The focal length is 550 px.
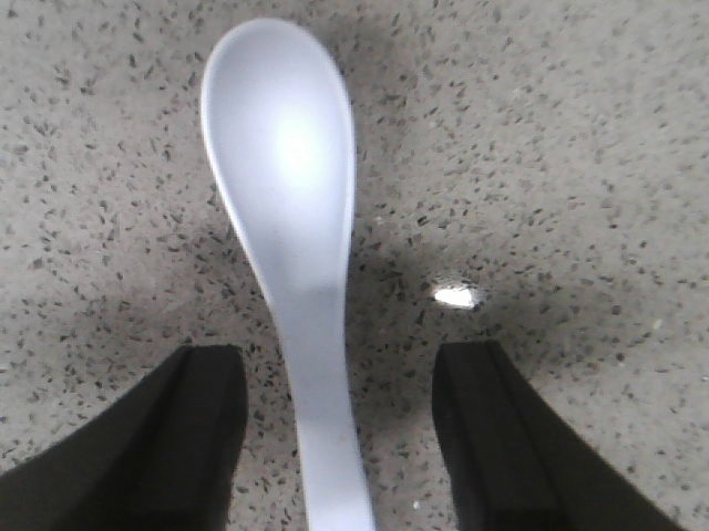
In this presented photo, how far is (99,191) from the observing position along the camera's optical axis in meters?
0.155

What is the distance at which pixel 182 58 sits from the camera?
0.154 m

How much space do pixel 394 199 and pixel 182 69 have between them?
70 millimetres

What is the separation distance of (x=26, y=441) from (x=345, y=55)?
14.3 centimetres

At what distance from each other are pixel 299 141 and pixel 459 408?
0.077m

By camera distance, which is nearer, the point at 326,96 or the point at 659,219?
the point at 326,96

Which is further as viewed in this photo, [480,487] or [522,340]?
[522,340]

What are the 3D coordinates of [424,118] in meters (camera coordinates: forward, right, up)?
(0.157, 0.024, 0.036)

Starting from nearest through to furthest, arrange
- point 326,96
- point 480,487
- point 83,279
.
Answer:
point 480,487 → point 326,96 → point 83,279

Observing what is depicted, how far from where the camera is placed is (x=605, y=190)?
0.161 m

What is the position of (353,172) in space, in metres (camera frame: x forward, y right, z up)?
(0.142, 0.003, 0.019)

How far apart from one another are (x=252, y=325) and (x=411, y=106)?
0.078 metres

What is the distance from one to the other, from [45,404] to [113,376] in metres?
0.021

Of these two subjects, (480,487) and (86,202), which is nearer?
(480,487)

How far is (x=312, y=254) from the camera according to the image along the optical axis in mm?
141

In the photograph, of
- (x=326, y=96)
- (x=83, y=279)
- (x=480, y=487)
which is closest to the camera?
(x=480, y=487)

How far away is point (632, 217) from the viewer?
0.161m

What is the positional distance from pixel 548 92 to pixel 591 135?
18 millimetres

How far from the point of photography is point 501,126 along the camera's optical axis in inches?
6.24

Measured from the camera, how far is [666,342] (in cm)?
16.4

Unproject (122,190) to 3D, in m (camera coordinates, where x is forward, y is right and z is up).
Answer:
(0.155, -0.062, 0.015)

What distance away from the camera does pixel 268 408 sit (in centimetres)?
16.0

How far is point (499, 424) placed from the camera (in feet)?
0.282
